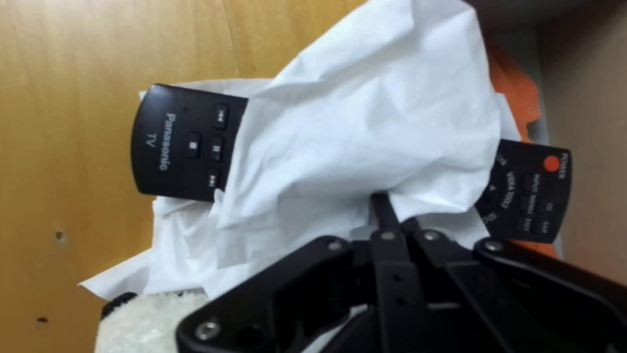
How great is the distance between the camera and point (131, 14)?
0.604ft

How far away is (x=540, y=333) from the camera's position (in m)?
0.07

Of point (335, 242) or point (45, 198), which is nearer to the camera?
point (335, 242)

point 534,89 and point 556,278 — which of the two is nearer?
point 556,278

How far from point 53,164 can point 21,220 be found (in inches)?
1.25

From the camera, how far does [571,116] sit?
0.42 m

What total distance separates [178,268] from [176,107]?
2.89 inches

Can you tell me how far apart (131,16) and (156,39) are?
1.6 cm

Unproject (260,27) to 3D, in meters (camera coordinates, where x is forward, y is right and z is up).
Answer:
(0.191, -0.027, 0.075)

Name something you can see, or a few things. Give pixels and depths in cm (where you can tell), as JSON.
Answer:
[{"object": "crumpled white tissue", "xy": [366, 116]}, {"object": "black remote", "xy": [176, 147], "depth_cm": 16.9}]

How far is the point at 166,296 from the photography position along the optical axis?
0.16 metres

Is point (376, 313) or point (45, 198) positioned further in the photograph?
point (45, 198)

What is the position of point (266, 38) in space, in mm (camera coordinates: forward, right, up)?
(191, -24, 70)

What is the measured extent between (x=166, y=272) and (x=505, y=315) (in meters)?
0.14

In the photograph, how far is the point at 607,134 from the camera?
37.8 centimetres

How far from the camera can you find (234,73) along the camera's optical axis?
191 mm

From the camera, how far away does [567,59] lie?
41.1 cm

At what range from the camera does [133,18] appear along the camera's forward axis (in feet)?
0.60
